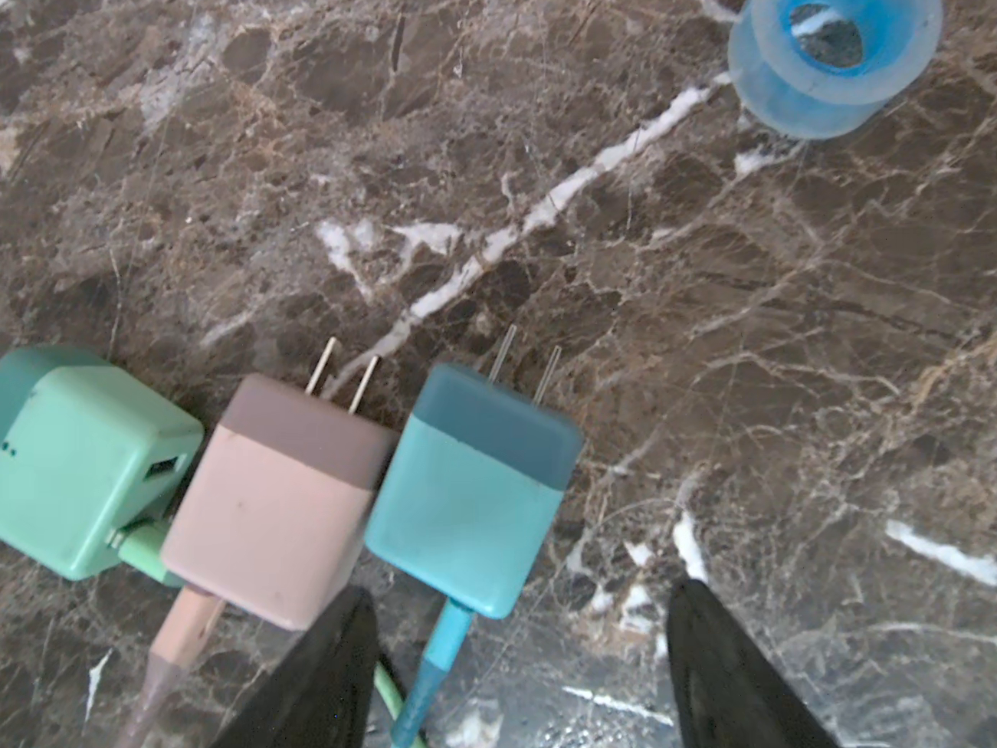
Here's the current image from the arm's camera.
Reading this photo right to left, which comes first, the free pink socket or the teal plug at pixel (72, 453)?
[a] the teal plug [b] the free pink socket
Answer: b
If the camera panned right, would the teal plug's distance from the centre of the view grow?
[a] no [b] yes
Answer: b
